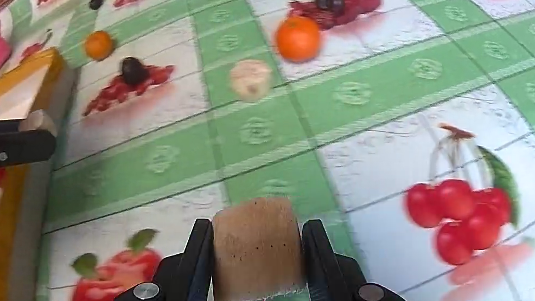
Measure the width of the beige chunk near (258,256) from the image. Give it in inches. No need to be exact.
Approx. 1 in.
check: width of the orange near (298,36) < 2.4 in?
Yes.
I'm trying to tell which is farther from the camera, the beige chunk near (258,256) or the orange near (298,36).
The orange.
